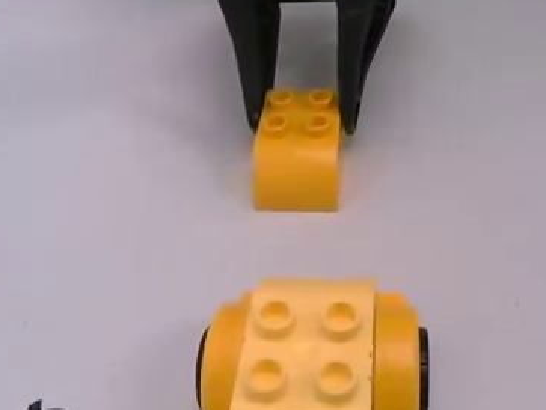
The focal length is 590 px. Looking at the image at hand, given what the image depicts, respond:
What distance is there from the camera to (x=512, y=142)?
0.783 ft

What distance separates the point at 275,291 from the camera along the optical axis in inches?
6.01

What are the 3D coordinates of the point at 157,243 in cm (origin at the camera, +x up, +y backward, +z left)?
(-1.4, -22.3, 4.1)

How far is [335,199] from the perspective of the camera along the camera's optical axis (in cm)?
22.1

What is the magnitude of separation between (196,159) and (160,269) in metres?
0.058

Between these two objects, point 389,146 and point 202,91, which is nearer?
point 389,146

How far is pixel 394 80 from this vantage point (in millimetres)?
277

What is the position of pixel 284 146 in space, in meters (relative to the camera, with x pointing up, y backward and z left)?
(0.021, -0.220, -0.005)

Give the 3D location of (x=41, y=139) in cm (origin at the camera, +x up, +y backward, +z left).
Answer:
(2.8, -27.6, 10.0)

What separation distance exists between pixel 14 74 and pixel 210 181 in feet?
0.451

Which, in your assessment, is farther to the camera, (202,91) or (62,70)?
(62,70)

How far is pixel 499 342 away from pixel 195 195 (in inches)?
5.03

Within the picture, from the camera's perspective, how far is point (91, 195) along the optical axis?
24.6cm

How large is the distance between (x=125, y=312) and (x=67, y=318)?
0.064 ft

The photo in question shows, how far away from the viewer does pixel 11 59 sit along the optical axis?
0.326m

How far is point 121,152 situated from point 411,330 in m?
0.161

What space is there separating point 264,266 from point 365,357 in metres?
0.079

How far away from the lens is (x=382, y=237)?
8.33 inches

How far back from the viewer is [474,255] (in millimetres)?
200

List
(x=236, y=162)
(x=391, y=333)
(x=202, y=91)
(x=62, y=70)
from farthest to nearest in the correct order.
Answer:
(x=62, y=70)
(x=202, y=91)
(x=236, y=162)
(x=391, y=333)

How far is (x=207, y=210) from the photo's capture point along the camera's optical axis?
0.232 meters

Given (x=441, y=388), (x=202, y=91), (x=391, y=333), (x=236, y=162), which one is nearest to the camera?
(x=391, y=333)
